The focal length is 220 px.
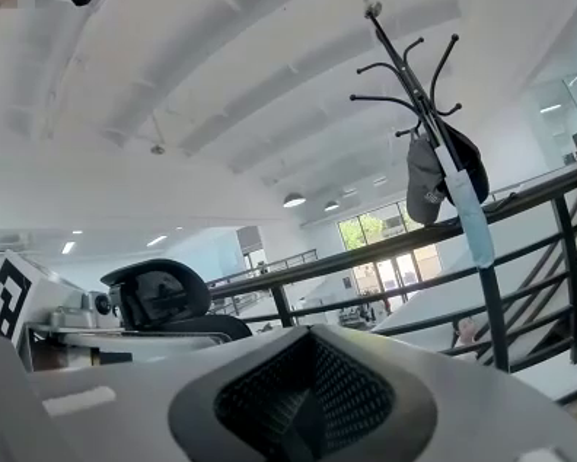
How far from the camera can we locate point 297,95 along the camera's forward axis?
3283 millimetres

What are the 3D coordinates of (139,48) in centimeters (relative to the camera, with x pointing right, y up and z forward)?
(-166.7, 190.2, 171.9)

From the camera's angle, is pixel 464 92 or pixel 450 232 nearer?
pixel 450 232

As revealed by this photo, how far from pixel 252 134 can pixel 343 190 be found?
9.937ft

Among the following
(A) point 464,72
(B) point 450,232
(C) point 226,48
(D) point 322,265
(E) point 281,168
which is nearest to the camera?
(B) point 450,232

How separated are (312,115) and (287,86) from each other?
93.7 centimetres

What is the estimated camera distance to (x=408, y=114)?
394.9 centimetres

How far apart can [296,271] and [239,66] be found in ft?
9.31

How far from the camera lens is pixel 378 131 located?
14.740 ft

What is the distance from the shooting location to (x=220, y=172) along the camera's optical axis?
4.95m

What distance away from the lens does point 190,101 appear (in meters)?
2.80

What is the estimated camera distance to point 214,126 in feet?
11.47

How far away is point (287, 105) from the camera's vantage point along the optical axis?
3478mm

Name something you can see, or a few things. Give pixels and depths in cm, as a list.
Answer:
- umbrella [472,223]: 43.6 cm
- coat rack [411,88]: 53.6 cm

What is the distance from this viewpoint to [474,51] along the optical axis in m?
2.18

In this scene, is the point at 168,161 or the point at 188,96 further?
the point at 168,161

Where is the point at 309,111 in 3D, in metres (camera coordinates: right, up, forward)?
(0.356, 2.208, 3.733)

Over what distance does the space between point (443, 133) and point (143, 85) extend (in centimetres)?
321.2
